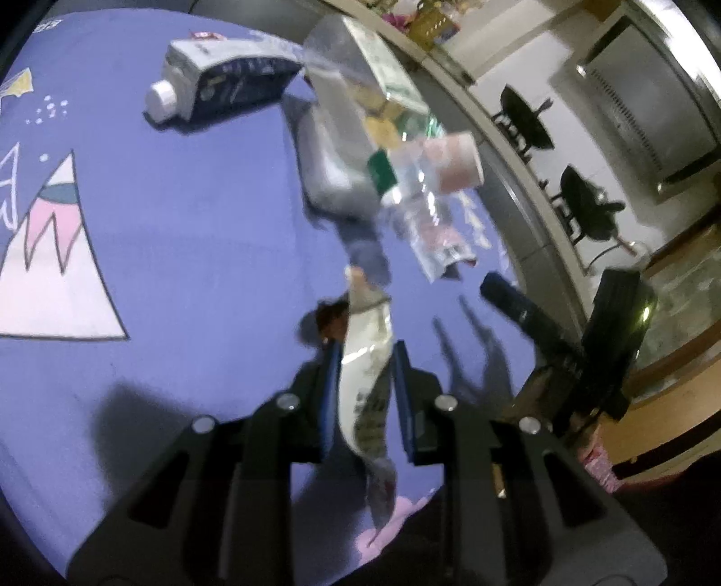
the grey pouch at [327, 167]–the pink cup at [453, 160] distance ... 11.8 cm.
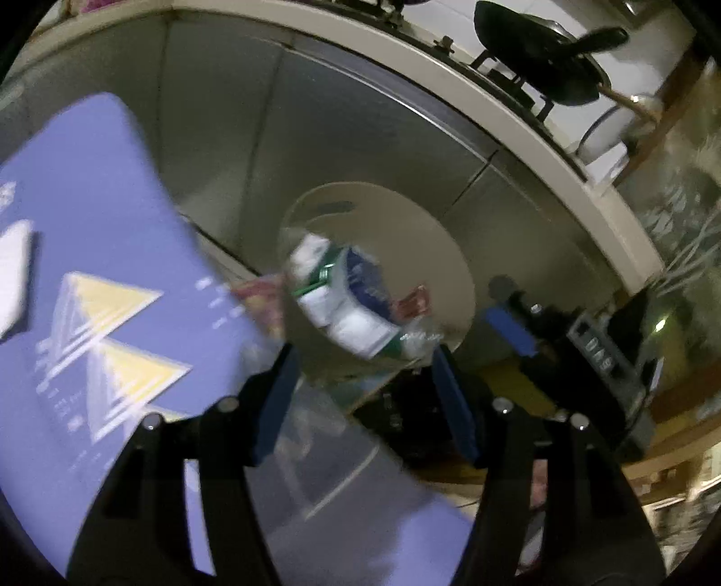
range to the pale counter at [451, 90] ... 28.2 cm.
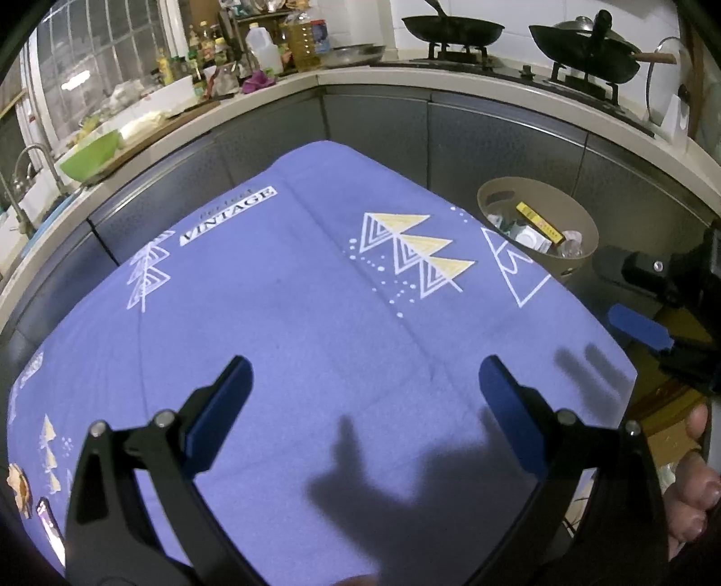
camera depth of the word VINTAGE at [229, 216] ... 37.0 cm.
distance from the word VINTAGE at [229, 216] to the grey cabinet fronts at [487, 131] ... 54.2 cm.
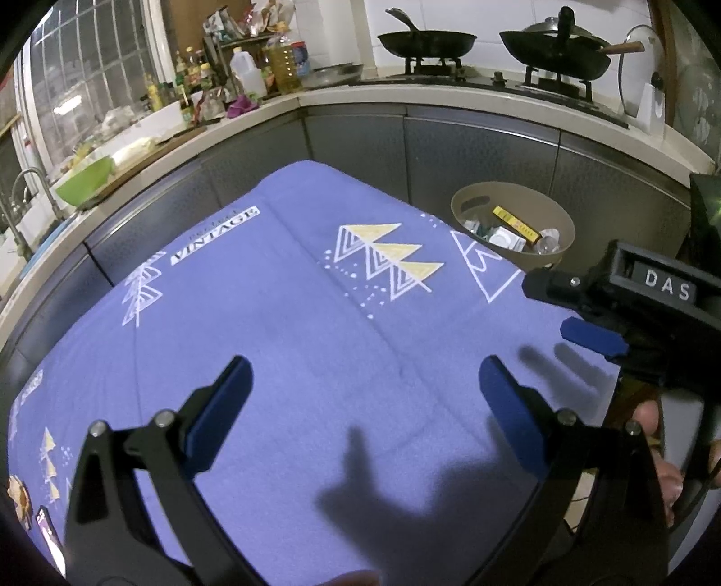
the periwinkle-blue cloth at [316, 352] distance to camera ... 23.6 cm.
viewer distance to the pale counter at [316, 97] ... 68.3 cm.
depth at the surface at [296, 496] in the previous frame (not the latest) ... 15.4 cm.
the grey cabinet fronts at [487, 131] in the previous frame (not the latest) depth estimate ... 50.1 cm.
